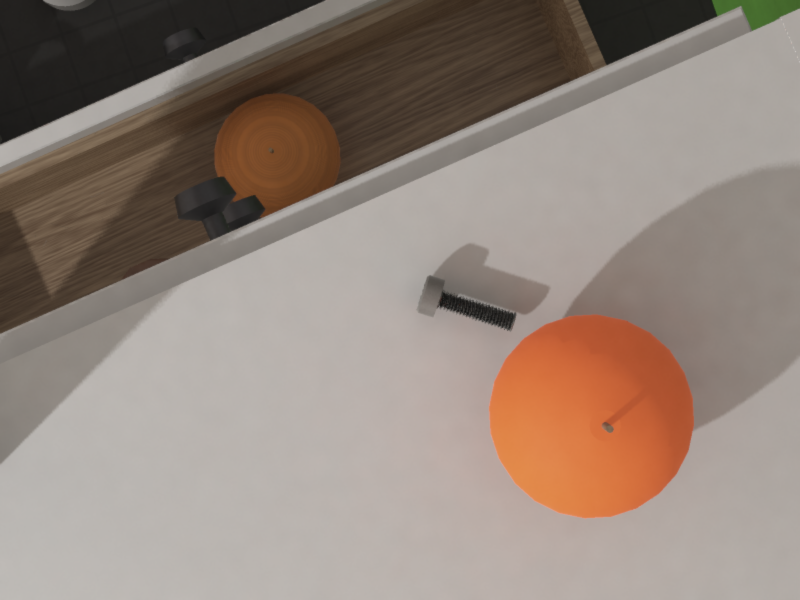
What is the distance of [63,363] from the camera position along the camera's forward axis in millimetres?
509

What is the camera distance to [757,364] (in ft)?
1.672

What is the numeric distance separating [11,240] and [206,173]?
0.138 meters

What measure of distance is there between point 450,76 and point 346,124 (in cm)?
7.7

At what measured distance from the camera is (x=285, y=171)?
80.8 cm

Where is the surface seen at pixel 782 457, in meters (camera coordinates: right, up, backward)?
(0.148, -0.061, -0.510)

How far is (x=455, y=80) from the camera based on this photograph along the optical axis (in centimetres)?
88.0

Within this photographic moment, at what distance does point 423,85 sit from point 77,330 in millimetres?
426

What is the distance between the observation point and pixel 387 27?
825 mm

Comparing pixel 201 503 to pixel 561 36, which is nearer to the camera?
pixel 201 503

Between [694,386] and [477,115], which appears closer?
[694,386]

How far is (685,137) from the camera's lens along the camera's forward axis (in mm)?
508

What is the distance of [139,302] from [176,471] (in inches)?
2.64

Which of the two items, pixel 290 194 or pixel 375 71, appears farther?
pixel 375 71

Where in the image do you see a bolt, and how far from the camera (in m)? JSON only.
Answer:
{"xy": [461, 305], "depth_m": 0.499}

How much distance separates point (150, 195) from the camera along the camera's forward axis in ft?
2.890

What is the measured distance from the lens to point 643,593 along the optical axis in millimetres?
511

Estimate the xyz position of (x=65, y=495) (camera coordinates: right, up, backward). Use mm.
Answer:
(-130, -76, -510)
